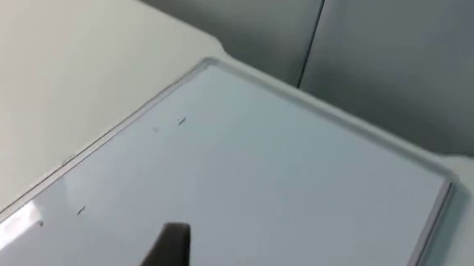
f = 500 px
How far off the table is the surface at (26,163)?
0.0 cm

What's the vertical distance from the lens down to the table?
44.4 cm

